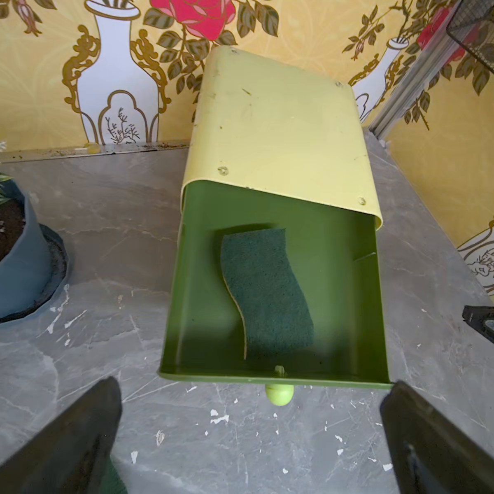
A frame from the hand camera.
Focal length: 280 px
Right now, the small round green knob is 142 mm from the gripper tips.
Horizontally, the sponge is offset from the gripper to the right.
Counting only the direction the gripper points, the sponge is ahead of the jaw tips by 154 mm.
